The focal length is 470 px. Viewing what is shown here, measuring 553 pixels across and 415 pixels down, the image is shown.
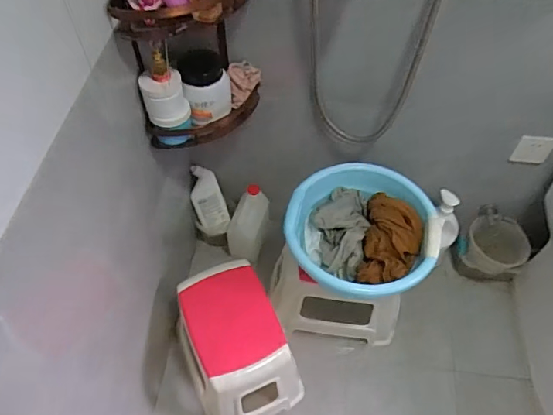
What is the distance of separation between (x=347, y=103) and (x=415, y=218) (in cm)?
31.9

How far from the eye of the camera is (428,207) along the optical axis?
110.3 cm

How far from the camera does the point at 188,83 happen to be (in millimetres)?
980

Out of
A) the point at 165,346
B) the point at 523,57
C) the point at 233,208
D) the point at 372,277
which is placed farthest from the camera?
the point at 233,208

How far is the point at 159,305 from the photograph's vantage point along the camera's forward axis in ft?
4.311

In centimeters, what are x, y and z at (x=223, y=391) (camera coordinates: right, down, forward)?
(-11.9, 41.7, 106.0)

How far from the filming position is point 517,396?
117.7 centimetres

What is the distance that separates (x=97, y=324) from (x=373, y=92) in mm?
783

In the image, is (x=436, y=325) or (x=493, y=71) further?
(x=436, y=325)

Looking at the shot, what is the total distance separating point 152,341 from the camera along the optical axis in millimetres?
1293

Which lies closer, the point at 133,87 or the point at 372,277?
the point at 133,87

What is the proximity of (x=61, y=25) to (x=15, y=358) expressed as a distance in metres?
0.467

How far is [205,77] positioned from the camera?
98.8cm

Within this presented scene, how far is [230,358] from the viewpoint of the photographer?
108.3cm

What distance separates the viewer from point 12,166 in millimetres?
589

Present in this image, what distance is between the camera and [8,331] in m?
0.616

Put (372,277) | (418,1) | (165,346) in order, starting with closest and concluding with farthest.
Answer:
(418,1)
(372,277)
(165,346)

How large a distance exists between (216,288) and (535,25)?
1006mm

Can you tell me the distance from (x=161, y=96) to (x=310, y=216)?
18.11 inches

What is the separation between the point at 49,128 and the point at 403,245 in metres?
0.756

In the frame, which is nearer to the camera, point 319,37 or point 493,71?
point 319,37

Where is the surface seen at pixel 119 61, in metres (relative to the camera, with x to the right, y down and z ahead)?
(-0.285, -0.265, 0.847)

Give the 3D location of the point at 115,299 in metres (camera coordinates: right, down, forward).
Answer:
(-0.329, 0.188, 0.955)
